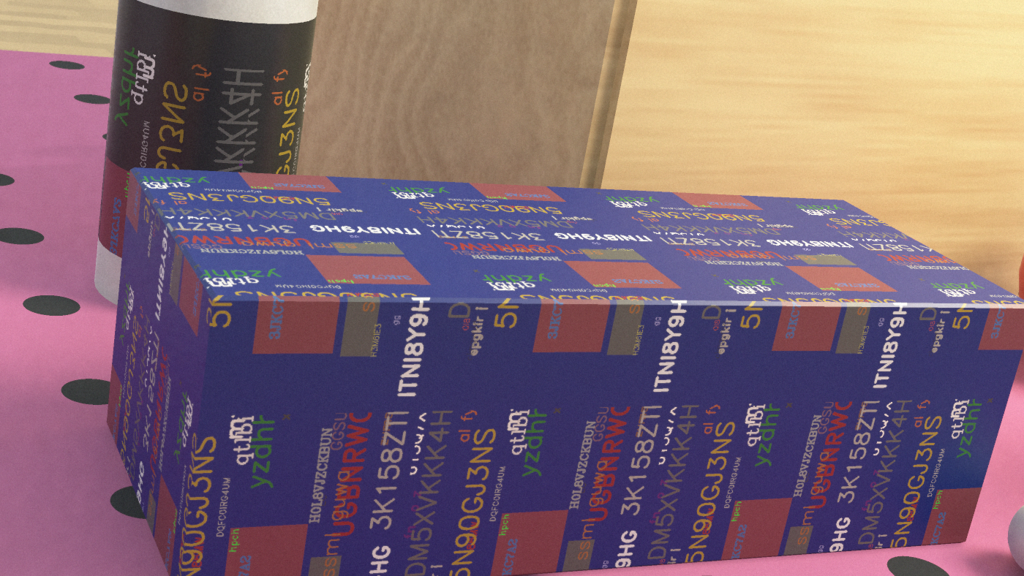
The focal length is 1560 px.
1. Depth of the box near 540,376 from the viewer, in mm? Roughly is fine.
I'd estimate 334 millimeters.
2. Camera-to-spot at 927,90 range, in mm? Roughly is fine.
The camera is 529 millimeters from the spot at 927,90.
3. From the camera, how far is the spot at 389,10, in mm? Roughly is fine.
Depth: 553 millimeters.
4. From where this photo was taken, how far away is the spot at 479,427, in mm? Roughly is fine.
I'd say 333 millimeters.
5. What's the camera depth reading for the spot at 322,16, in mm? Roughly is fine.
Around 596 millimeters.
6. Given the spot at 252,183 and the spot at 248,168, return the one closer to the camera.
Closer: the spot at 252,183
